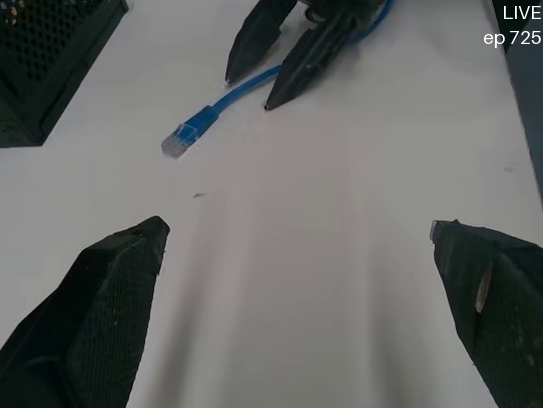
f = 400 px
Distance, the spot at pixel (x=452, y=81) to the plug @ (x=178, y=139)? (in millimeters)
It comes to 173 millimetres.
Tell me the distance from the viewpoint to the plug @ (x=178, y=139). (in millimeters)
Somewhere near 240 millimetres.
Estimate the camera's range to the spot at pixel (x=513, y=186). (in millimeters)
The depth is 194 millimetres.
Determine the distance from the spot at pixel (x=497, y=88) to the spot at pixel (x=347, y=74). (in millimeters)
Looks like 91 millimetres.
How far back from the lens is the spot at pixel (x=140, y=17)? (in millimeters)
About 350 millimetres from the camera.
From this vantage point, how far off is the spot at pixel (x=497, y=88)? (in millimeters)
I'd estimate 238 millimetres.
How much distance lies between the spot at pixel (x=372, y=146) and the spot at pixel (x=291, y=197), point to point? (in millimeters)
My estimate is 56 millimetres.
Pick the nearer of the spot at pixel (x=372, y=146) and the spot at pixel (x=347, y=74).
The spot at pixel (x=372, y=146) sits closer.
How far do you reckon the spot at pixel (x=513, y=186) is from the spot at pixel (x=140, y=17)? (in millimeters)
~327 millimetres
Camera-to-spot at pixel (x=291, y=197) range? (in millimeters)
Estimated at 205 millimetres.
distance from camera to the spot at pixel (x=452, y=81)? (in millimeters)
Looks like 245 millimetres.
